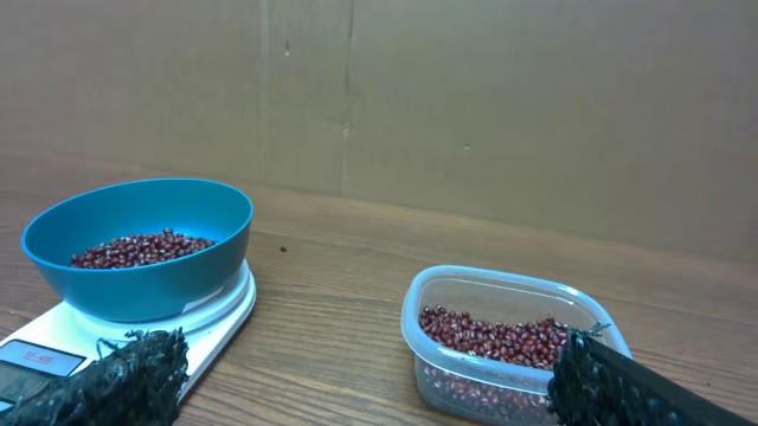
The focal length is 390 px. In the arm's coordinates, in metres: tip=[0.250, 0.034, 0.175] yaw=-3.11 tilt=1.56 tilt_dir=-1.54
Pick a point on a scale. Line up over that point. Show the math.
Scale: at (49, 350)
Where the gripper would land: below the picture
Error right in the picture ≈ -0.233 m
Error up in the picture ≈ 0.141 m
Picture right, in the arm's axes = (cos(yaw), sin(yaw)) = (cos(-3.11), sin(-3.11)) = (-1.000, -0.032)
Picture up, in the arm's axes = (-sin(yaw), cos(yaw)) = (0.032, -1.000)
Move = error right × picture right + error up × picture up = -0.233 × (-1.000, -0.032) + 0.141 × (0.032, -1.000) = (0.238, -0.134) m
New position = tip + move = (0.250, 0.034) + (0.238, -0.134) = (0.488, -0.100) m
Distance to move = √(0.238² + (-0.134)²) = 0.273 m
Lined up before the move (within 0.02 m)? 0.273 ≥ 0.02, so no
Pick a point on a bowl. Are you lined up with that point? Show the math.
Bowl: at (201, 207)
Where the gripper would land: below the picture
Error right in the picture ≈ -0.174 m
Error up in the picture ≈ 0.291 m
Picture right, in the arm's axes = (cos(yaw), sin(yaw)) = (cos(-3.11), sin(-3.11)) = (-1.000, -0.032)
Picture up, in the arm's axes = (-sin(yaw), cos(yaw)) = (0.032, -1.000)
Move = error right × picture right + error up × picture up = -0.174 × (-1.000, -0.032) + 0.291 × (0.032, -1.000) = (0.183, -0.285) m
New position = tip + move = (0.250, 0.034) + (0.183, -0.285) = (0.433, -0.251) m
Distance to move = √(0.183² + (-0.285)²) = 0.339 m
Lined up (within 0.02 m)? 0.339 ≥ 0.02, so no
